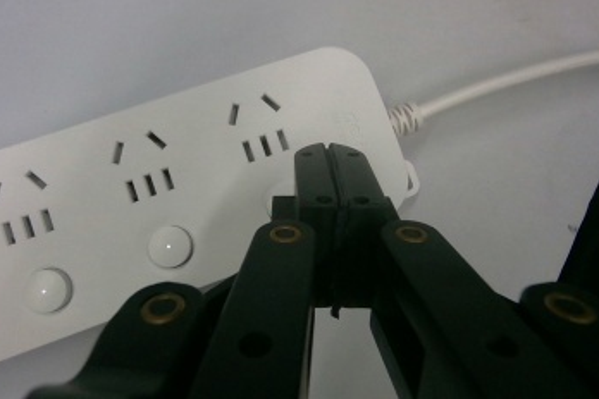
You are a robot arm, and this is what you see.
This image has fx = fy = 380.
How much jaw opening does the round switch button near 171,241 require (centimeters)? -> 1.5cm
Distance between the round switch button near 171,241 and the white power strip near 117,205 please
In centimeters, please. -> 2.2cm
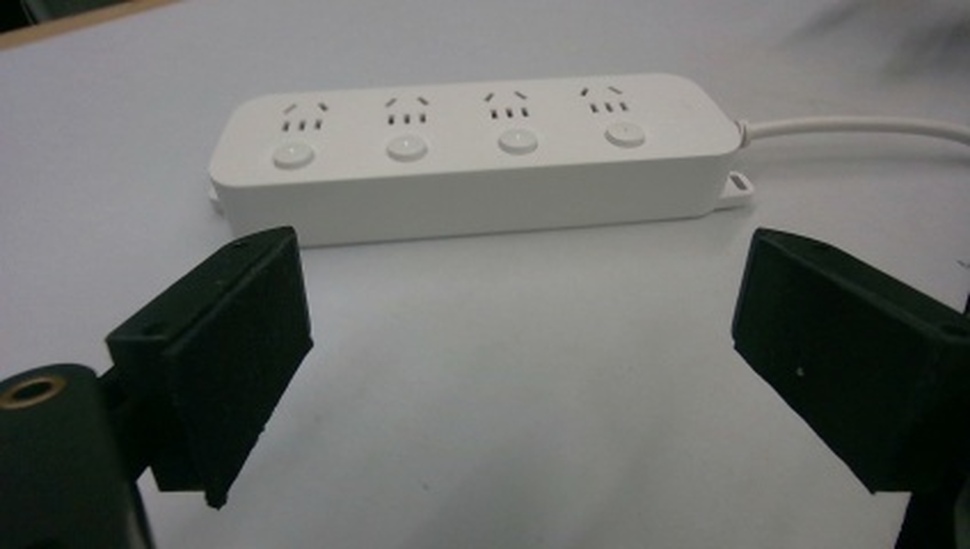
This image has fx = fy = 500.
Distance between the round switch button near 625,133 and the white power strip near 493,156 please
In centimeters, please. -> 5.3cm
